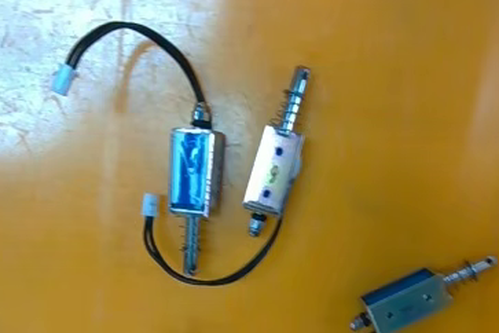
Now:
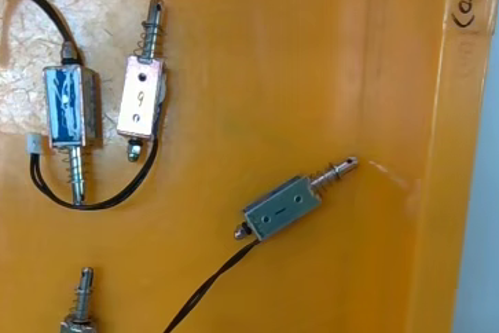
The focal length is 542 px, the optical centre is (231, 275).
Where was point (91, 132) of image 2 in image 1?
[213, 201]
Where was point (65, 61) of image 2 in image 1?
[196, 123]
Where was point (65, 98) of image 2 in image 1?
[191, 163]
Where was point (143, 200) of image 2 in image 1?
[255, 275]
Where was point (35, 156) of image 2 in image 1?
[149, 219]
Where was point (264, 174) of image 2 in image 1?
[390, 263]
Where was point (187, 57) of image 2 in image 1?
[326, 130]
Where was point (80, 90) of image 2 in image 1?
[210, 157]
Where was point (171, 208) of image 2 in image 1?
[284, 287]
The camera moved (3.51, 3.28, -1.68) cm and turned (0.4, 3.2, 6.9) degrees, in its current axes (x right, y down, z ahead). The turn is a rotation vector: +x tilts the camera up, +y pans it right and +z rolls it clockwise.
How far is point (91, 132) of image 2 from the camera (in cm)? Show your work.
Match in image 1: (213, 201)
Lens distortion: small
Corrected for the turn = (213, 201) rotated by (-0.4, -3.2, -6.9) degrees = (174, 209)
Shift in x = 174 - 91 = 83 px
Pixels from centre = 174 - 231 = -57 px
Depth = (focal length * move right - pixels from centre * move ahead) / shift = (542 * 3.51 - (-57) * (-1.68)) / 83 = (1902.42 - 95.76) / 83 = 1806.66 / 83 = 21.8 cm
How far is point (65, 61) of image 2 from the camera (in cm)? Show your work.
Match in image 1: (196, 123)
Lens distortion: small
Corrected for the turn = (196, 123) rotated by (-0.4, -3.2, -6.9) degrees = (148, 133)
Shift in x = 148 - 65 = 83 px
Pixels from centre = 148 - 231 = -83 px
Depth = (focal length * move right - pixels from centre * move ahead) / shift = (542 * 3.51 - (-83) * (-1.68)) / 83 = (1902.42 - 139.44) / 83 = 1762.98 / 83 = 21.2 cm
